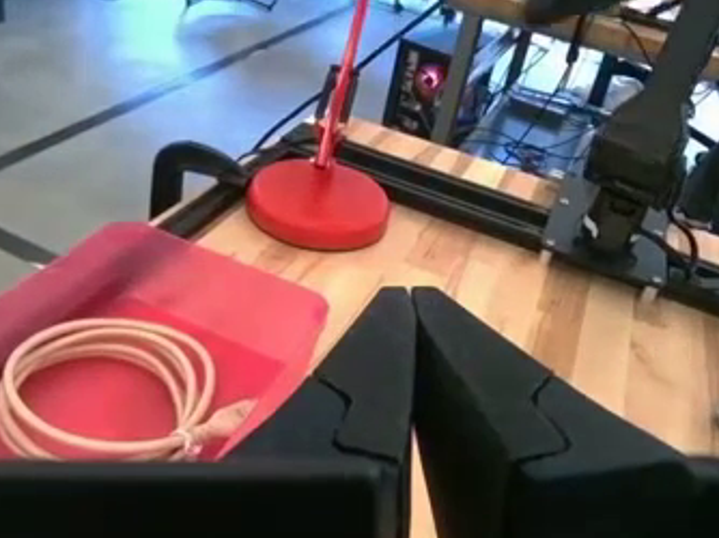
The trays near 276,323 is to the right of the end effector, true? Reply YES or NO.

NO

How far to go forward till I'm level with the trays near 276,323? Answer in inches.

around 14.3 inches

